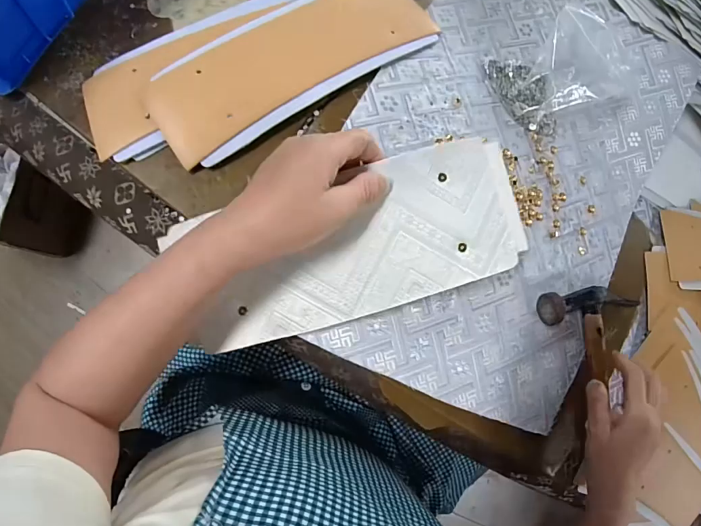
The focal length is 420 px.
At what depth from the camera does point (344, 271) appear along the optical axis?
0.33 metres

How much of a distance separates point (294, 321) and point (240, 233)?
10.5 centimetres

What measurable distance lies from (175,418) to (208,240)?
0.856 ft

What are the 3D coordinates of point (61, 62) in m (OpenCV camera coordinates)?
(-0.313, -0.219, 0.331)

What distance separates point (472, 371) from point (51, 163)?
459 millimetres

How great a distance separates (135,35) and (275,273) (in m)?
0.30

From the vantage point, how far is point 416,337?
0.35 m

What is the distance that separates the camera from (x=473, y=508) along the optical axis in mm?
1095

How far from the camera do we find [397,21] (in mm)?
374

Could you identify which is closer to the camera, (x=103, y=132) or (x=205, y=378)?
(x=103, y=132)

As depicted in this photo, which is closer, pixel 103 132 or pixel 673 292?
pixel 103 132

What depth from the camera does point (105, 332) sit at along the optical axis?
23.0 centimetres

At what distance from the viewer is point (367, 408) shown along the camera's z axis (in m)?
0.51

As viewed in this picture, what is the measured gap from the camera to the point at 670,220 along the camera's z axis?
421 millimetres

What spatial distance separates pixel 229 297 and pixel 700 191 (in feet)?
2.06

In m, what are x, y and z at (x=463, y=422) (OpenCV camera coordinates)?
(0.105, 0.147, 0.356)

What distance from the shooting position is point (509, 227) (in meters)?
0.33

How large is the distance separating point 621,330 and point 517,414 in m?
0.17

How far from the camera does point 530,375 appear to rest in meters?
0.36

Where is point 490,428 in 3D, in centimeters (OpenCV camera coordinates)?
(13.4, 15.7, 35.8)
